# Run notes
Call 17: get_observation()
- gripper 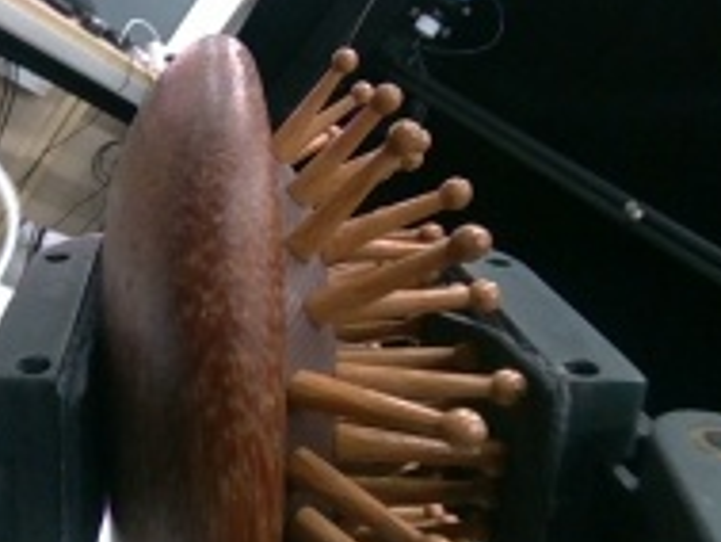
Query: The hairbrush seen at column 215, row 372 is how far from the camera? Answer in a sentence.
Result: The distance between the lens and the hairbrush seen at column 215, row 372 is 0.075 m.
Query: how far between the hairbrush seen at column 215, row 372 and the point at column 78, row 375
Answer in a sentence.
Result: The segment joining the hairbrush seen at column 215, row 372 and the point at column 78, row 375 has a length of 0.018 m.
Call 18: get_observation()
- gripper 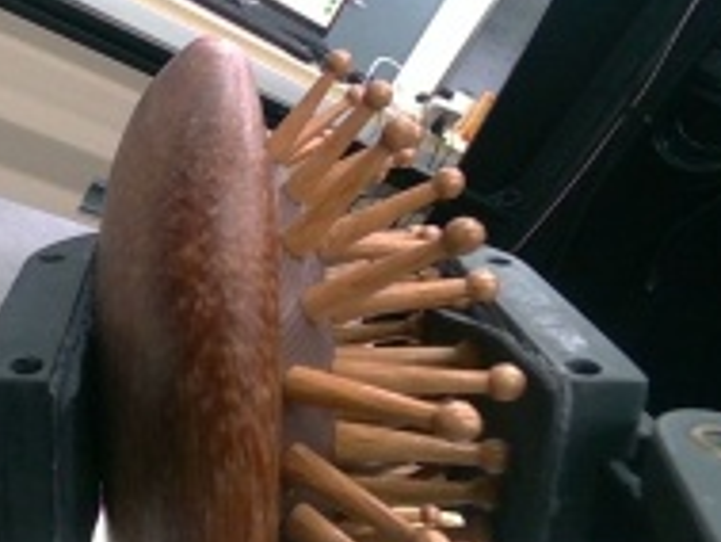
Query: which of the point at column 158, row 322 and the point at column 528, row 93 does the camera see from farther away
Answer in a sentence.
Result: From the camera's viewpoint, the farther of the point at column 158, row 322 and the point at column 528, row 93 is the point at column 528, row 93.
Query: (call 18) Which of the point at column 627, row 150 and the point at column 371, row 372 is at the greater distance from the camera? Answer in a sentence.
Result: Of the point at column 627, row 150 and the point at column 371, row 372, the camera is farther from the point at column 627, row 150.
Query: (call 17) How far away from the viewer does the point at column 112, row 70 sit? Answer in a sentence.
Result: The point at column 112, row 70 has a depth from the camera of 1.613 m.
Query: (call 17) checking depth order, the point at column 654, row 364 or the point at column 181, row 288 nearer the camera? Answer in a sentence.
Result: Of the point at column 654, row 364 and the point at column 181, row 288, the shallower in depth is the point at column 181, row 288.
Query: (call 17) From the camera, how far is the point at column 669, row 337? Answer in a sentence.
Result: From the lens, the point at column 669, row 337 is about 1.328 m away.
